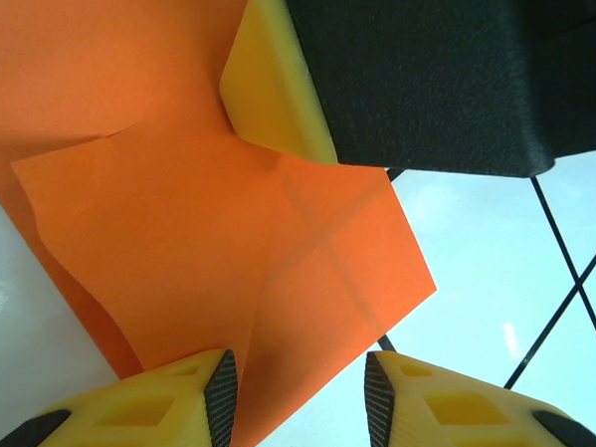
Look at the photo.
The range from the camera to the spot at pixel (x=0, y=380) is 0.080 meters.
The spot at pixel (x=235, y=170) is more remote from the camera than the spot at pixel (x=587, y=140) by 0.042 meters.
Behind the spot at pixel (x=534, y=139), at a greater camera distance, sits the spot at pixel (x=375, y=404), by 0.022 meters.
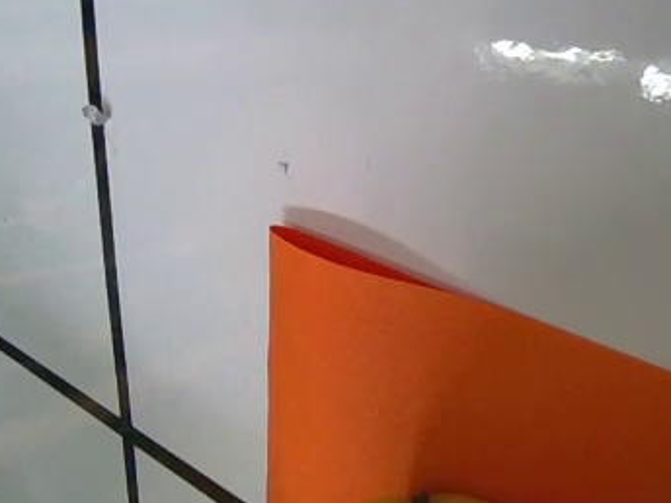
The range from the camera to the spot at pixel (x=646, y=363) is 0.067 meters.
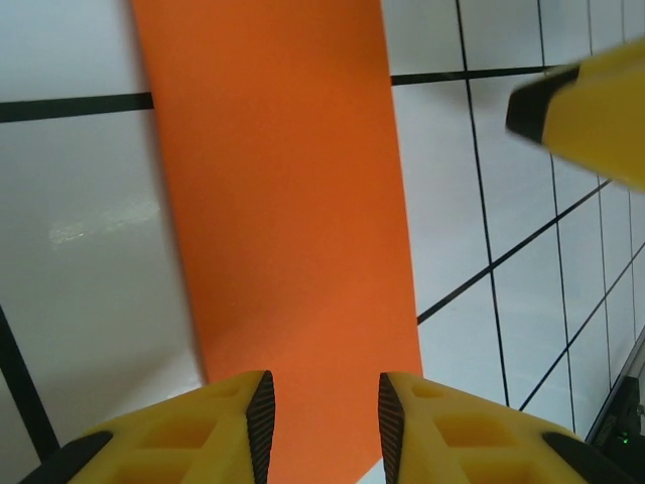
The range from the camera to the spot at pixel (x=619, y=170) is 0.089 meters.
